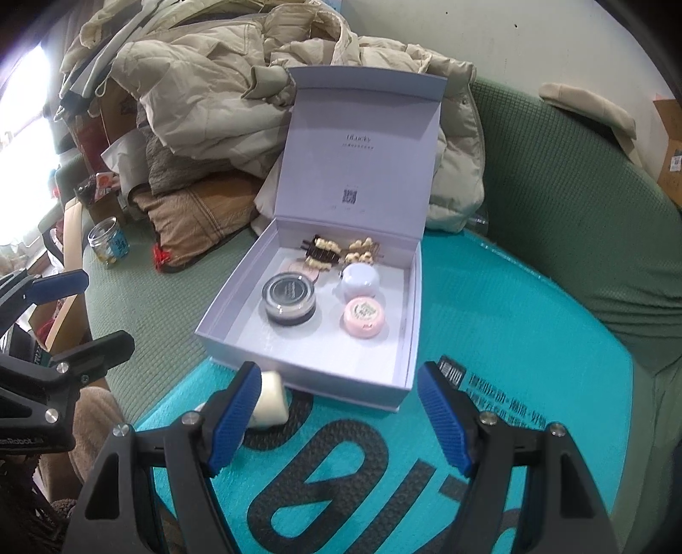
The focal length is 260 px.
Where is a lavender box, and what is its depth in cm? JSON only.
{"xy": [358, 160], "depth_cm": 32.8}
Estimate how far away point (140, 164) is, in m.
0.387
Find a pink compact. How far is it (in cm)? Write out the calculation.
Location: (363, 314)
Edge pixels: (364, 296), (364, 338)
Span in pixels = 338 − 296 = 42 px
Real span ≈ 5.0 cm
Depth = focal length × real span ÷ span in pixels = 260 × 5.0 ÷ 42 = 31.0 cm
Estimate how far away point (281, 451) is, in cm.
21.9
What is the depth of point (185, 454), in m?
0.055
